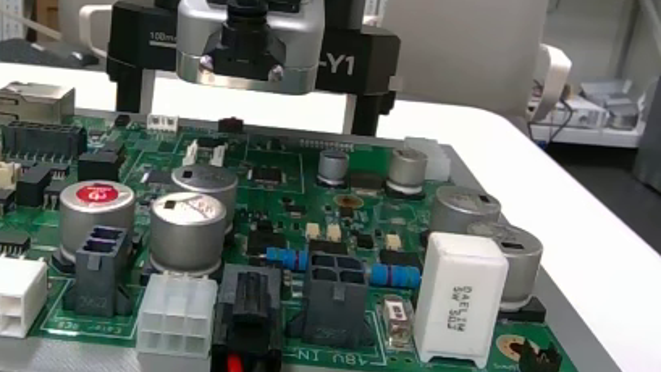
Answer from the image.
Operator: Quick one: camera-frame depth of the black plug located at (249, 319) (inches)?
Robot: 4.8 in, roughly.
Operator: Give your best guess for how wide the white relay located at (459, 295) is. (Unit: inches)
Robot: Probably around 0.6 in.
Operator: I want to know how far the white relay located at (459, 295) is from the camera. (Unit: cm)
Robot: About 12.7 cm from the camera.
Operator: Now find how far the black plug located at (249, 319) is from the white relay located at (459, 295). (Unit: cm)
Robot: Looks like 4.3 cm.
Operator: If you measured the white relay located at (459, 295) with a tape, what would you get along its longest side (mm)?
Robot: Best guess, 26 mm.
